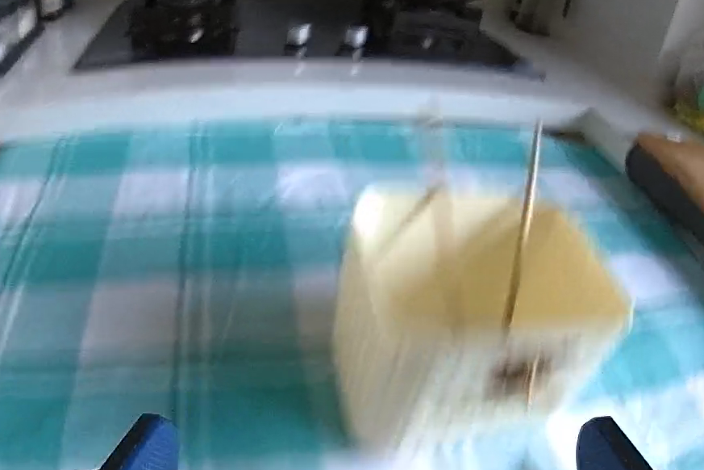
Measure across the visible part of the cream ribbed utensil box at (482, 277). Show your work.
Real size ≈ 15.9 cm
Edges: (481, 427), (484, 193)
Size in pixels = √((484 − 481)² + (427 − 193)²) = 234 px
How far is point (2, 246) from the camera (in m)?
0.40
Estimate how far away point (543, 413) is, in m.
0.32
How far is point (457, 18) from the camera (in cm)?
82.1
